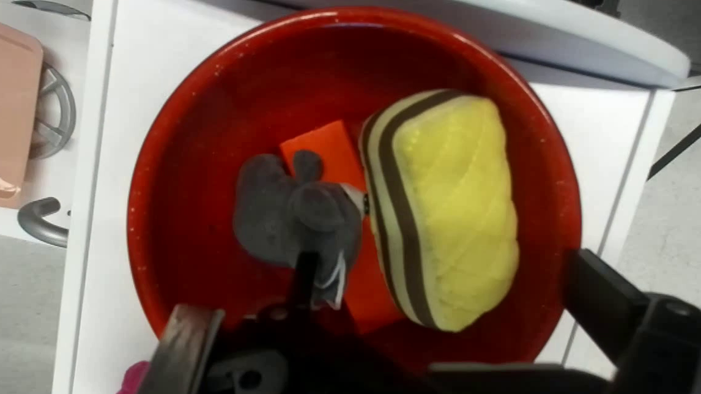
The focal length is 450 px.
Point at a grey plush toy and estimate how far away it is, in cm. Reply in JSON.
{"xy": [300, 215], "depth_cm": 15.5}
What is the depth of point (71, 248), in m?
0.215
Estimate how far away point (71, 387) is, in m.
0.230
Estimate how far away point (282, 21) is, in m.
0.146
